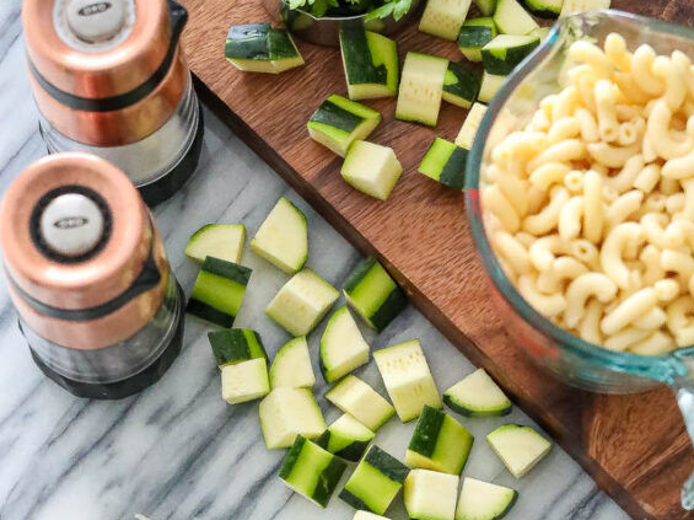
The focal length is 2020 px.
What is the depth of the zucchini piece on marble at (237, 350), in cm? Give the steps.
Edge pixels: (211, 349), (261, 340)
Actual size ~ 1.8 cm
Apparent size = sqrt((261 - 211)**2 + (349 - 340)**2) = 51 px
Distance = focal length * actual size / apparent size = 2020 * 1.8 / 51 = 71.3 cm
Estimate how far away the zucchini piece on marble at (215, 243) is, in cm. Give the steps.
Edge pixels: (186, 247), (245, 245)
Actual size ~ 2.1 cm
Apparent size = sqrt((245 - 186)**2 + (247 - 245)**2) = 59 px
Distance = focal length * actual size / apparent size = 2020 * 2.1 / 59 = 71.9 cm
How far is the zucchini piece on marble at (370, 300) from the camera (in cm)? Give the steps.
Edge pixels: (353, 272), (394, 319)
Actual size ~ 2.2 cm
Apparent size = sqrt((394 - 353)**2 + (319 - 272)**2) = 62 px
Distance = focal length * actual size / apparent size = 2020 * 2.2 / 62 = 71.7 cm
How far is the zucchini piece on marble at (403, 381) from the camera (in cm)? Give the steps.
Edge pixels: (386, 347), (414, 420)
Actual size ~ 2.7 cm
Apparent size = sqrt((414 - 386)**2 + (420 - 347)**2) = 78 px
Distance = focal length * actual size / apparent size = 2020 * 2.7 / 78 = 69.9 cm
